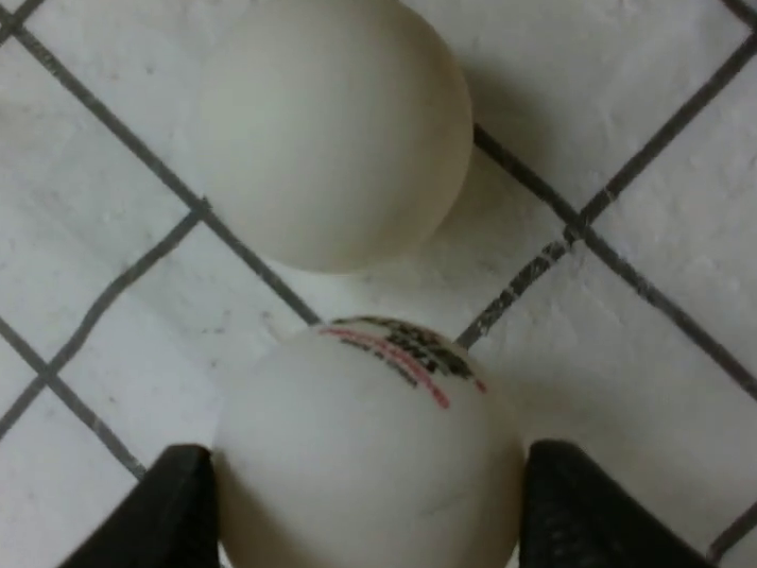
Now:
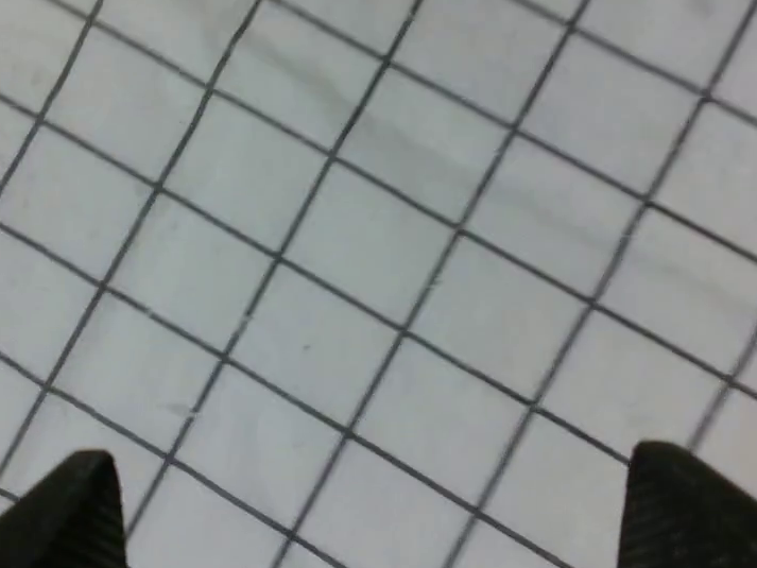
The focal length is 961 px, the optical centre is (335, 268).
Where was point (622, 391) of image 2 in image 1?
out of view
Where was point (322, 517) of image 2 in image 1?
out of view
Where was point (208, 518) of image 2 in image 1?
out of view
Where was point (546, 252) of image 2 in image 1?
out of view
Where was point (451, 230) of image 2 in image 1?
out of view
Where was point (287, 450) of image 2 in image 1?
out of view
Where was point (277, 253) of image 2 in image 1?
out of view
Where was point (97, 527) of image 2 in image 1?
on the gripper
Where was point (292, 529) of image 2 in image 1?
out of view
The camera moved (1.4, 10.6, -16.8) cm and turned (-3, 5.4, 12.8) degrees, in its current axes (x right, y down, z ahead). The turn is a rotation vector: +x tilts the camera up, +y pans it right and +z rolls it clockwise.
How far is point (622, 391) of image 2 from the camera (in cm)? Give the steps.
Same point in image 1: out of view, so can't triangulate
Depth by eye ~ 30.6 cm
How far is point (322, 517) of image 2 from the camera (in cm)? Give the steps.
Same point in image 1: out of view, so can't triangulate
Depth by eye ~ 31.5 cm
